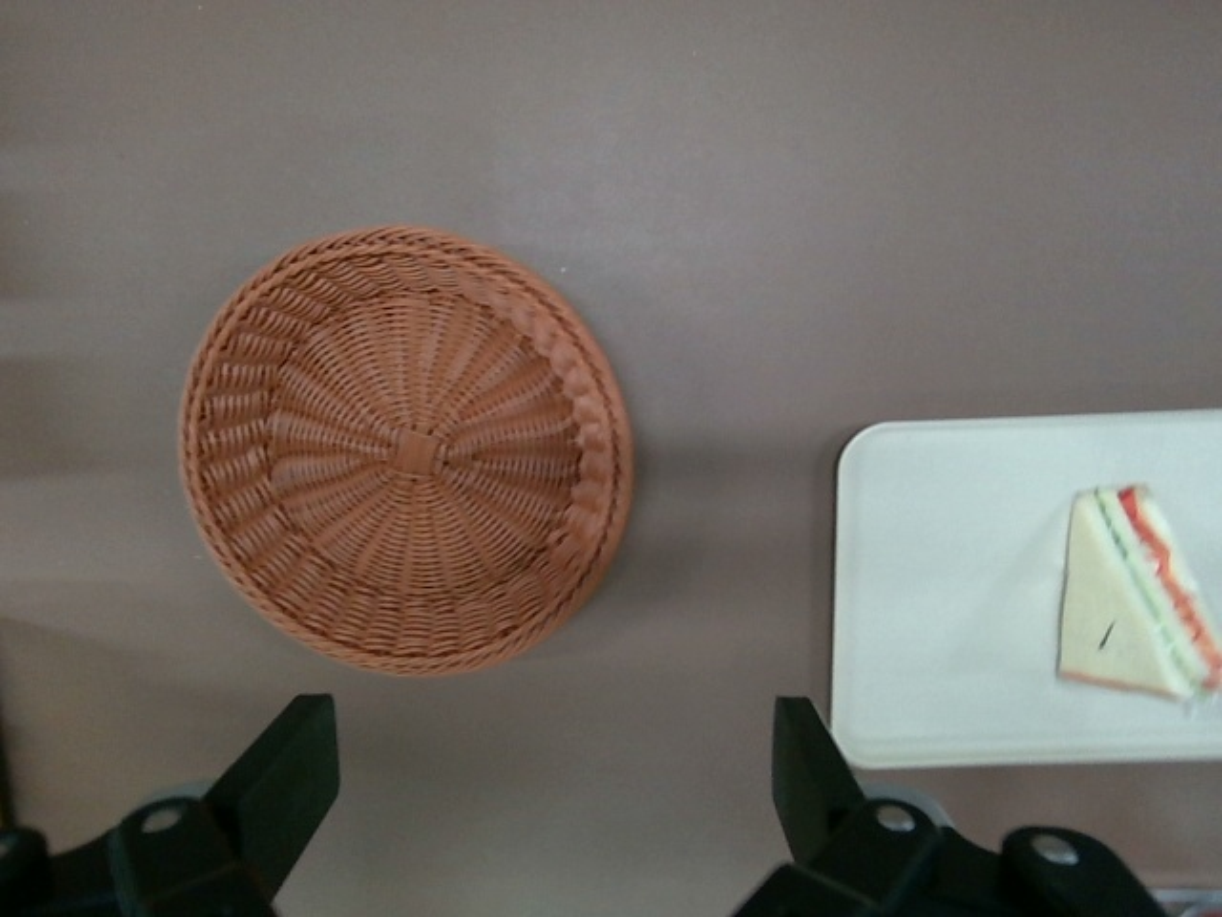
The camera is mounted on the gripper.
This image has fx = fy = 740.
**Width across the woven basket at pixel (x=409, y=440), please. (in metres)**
Roughly 0.29m.

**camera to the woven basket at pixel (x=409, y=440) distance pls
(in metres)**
Roughly 0.51m.

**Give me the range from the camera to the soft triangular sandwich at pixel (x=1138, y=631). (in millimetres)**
Roughly 542mm.

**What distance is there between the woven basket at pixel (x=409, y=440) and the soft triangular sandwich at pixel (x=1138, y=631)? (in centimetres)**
Roughly 55cm.

